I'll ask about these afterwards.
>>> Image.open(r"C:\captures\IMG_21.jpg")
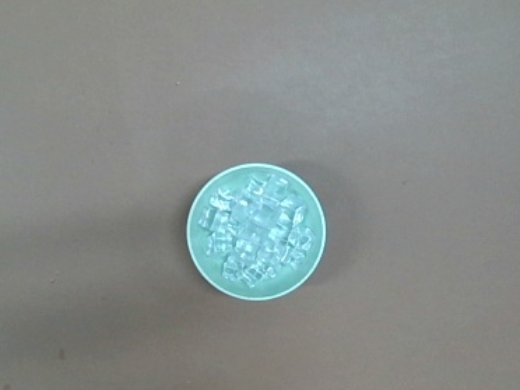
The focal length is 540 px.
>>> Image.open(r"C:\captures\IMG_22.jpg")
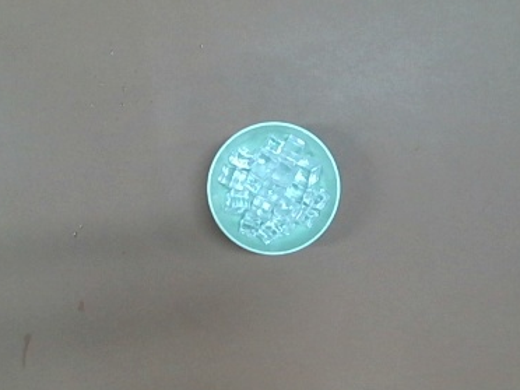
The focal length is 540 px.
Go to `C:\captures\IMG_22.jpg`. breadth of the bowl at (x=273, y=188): 14 cm
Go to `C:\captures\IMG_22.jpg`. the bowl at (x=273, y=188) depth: 57 cm
